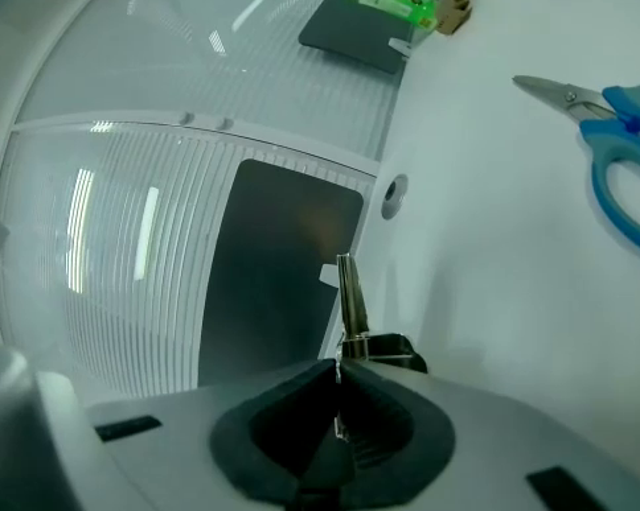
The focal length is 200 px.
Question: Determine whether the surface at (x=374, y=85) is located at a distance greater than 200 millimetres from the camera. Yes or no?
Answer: yes

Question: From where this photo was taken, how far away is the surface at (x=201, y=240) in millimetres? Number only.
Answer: 382

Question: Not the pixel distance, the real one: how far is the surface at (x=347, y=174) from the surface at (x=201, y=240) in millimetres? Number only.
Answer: 321

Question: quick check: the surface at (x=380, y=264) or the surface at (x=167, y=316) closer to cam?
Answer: surface at (x=380, y=264)

